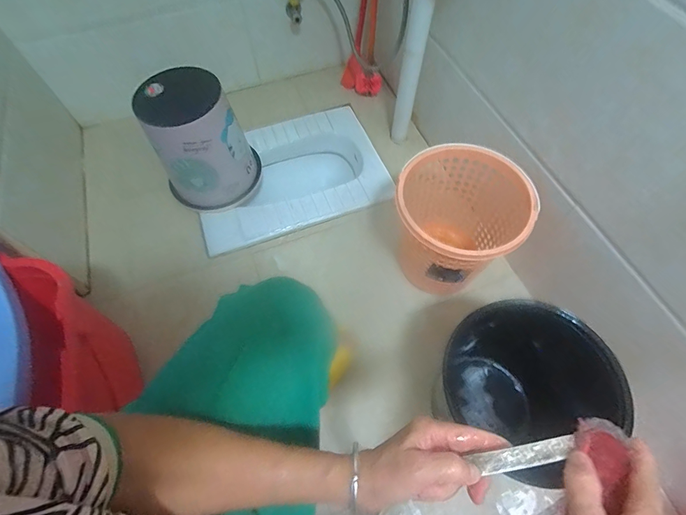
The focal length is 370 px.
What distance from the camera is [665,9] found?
1.520ft

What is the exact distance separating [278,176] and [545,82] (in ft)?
2.644

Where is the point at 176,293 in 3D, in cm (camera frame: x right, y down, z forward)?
(-44.8, 9.7, 99.5)

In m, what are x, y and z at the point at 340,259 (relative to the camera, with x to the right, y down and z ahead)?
(-0.006, 0.004, 1.018)

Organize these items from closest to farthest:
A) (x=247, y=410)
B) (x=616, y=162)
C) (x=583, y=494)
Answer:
(x=583, y=494), (x=247, y=410), (x=616, y=162)

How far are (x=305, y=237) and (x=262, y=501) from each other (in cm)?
75.7

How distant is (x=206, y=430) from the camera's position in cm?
32.3

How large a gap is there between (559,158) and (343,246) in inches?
21.48

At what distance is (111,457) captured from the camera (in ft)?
0.886

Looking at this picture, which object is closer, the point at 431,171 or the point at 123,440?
the point at 123,440

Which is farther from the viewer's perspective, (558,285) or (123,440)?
(558,285)

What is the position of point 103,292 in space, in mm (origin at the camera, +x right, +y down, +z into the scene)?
(-614, 91, 946)

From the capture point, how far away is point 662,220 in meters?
0.536

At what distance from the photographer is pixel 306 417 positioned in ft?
1.284

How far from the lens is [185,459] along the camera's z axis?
0.304m

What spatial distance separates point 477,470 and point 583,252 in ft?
1.885

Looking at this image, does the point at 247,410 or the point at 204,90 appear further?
the point at 204,90

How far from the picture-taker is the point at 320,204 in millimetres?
1088

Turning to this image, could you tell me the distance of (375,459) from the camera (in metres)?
0.311

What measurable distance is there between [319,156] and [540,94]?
0.702 metres

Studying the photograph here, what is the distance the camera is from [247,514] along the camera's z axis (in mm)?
373

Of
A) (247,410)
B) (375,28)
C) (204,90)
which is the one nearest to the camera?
(247,410)

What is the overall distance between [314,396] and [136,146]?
1.156m
